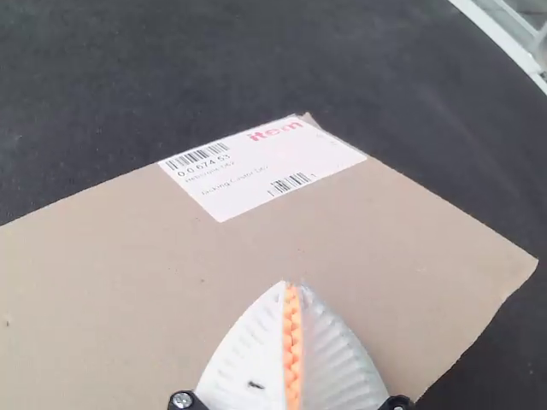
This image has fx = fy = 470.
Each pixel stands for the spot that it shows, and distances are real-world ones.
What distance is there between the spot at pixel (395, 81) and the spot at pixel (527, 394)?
Roughly 0.298 m.
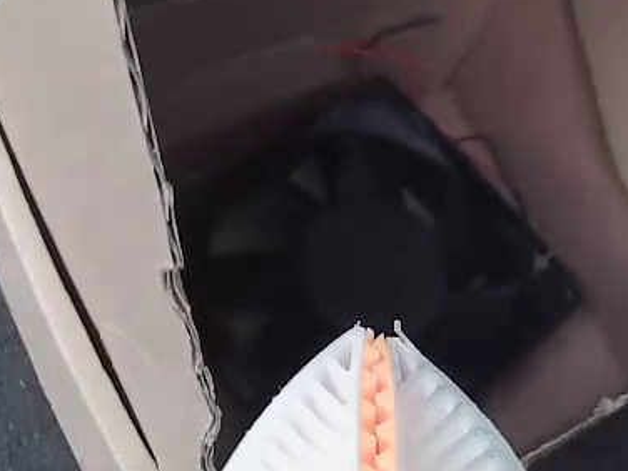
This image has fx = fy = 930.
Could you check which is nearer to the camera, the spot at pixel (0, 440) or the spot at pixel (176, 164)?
Closer: the spot at pixel (0, 440)
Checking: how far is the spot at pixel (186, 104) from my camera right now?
Depth: 0.271 m.
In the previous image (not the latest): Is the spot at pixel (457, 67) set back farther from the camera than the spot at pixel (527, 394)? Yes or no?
Yes.
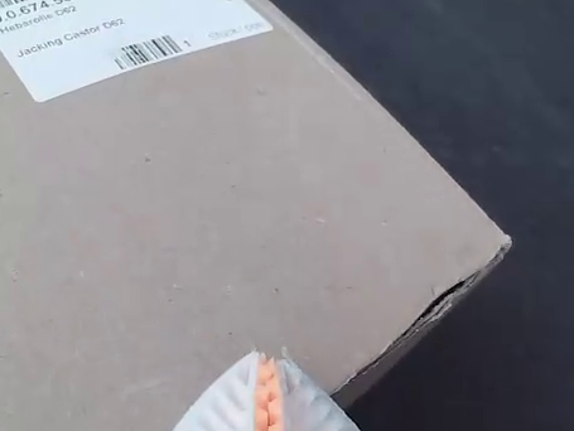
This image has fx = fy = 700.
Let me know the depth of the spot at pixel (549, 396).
Depth: 0.253 m.
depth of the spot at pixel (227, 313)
0.163 m, roughly.
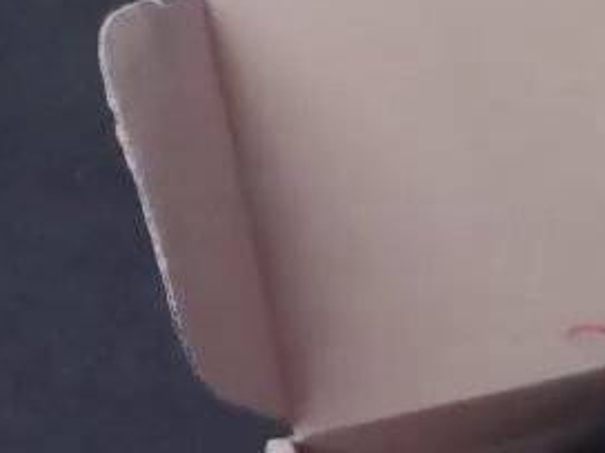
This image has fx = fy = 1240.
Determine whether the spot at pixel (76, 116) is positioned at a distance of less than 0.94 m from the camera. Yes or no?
Yes.
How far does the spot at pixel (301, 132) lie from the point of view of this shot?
Its depth is about 0.333 m.
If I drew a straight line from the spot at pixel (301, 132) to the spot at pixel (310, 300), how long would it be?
About 0.047 m.
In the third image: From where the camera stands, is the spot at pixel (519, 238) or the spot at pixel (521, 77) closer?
Closer: the spot at pixel (519, 238)
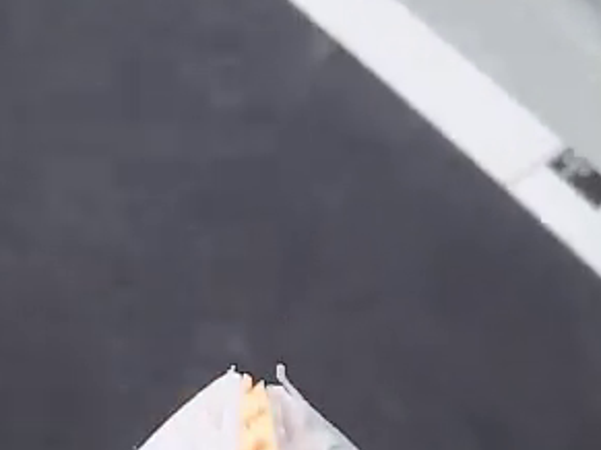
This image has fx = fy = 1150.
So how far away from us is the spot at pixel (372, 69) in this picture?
Depth: 0.725 m.
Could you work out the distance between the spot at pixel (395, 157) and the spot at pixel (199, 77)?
Around 0.123 m, point to point.
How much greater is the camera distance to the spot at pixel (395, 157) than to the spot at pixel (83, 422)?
0.226 m.
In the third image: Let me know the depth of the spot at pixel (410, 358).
Close to 0.242 m.
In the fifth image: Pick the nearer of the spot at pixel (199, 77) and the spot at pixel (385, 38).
The spot at pixel (199, 77).
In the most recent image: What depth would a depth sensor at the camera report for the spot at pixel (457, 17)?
Around 2.728 m.
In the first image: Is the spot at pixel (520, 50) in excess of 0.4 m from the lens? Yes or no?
Yes.
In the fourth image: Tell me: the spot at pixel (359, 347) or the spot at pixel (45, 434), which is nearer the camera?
The nearer one is the spot at pixel (359, 347).
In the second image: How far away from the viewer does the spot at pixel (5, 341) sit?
Roughly 0.247 m.
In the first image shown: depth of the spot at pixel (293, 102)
0.350 m from the camera.
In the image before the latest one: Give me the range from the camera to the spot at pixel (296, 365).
Around 0.316 m.
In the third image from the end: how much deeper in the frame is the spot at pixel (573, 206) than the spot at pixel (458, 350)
Roughly 0.085 m.
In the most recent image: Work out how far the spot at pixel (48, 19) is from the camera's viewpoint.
I'd estimate 0.613 m.
